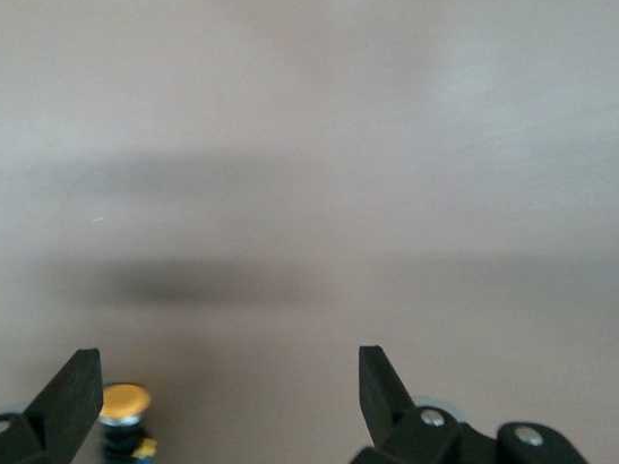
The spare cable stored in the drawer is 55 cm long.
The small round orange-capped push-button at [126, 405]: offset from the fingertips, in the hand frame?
left by 3.5 inches / down by 4.6 inches / forward by 6.0 inches

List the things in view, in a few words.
Orange-capped button-like object, black gripper fingers, grey surface.

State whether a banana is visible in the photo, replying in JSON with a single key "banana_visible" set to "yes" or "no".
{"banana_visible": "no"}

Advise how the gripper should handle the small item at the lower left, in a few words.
Grip gently around its dark body.

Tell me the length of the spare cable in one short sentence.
The spare cable is 55 cm long.

